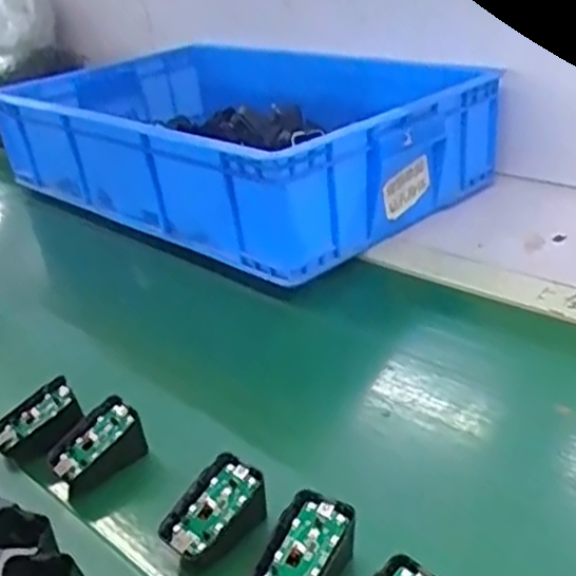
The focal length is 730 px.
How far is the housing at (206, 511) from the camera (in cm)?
47.6
